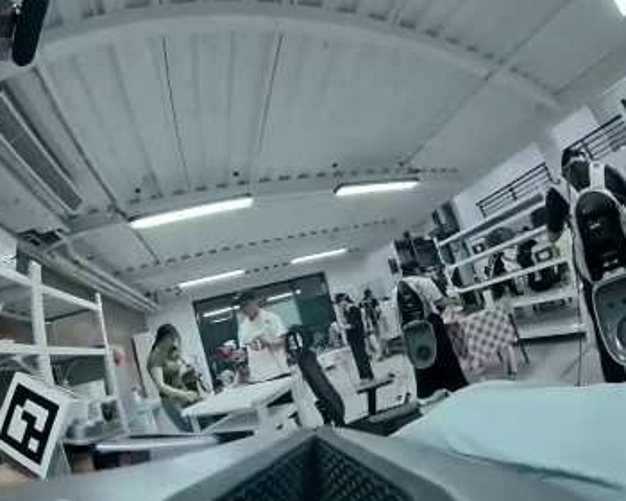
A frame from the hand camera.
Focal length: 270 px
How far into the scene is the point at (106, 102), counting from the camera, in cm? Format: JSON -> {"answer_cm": 153.7}
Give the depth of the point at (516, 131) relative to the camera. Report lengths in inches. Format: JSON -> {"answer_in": 125.7}
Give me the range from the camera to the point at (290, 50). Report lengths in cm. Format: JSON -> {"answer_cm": 170.6}
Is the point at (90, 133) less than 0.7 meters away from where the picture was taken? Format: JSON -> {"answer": false}
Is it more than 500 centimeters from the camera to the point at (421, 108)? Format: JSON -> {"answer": false}
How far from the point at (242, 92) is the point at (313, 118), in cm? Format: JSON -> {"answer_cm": 73.3}
